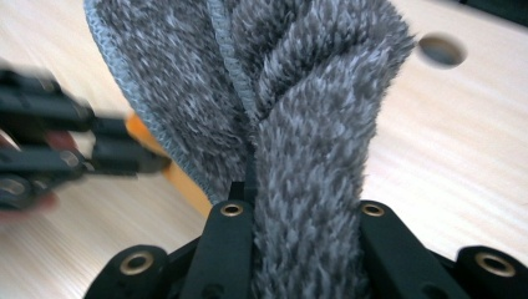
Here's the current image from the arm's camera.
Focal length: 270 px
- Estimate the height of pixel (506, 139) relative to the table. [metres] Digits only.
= 0.000
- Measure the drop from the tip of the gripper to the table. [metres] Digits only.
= 0.110
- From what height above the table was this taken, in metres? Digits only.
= 0.213
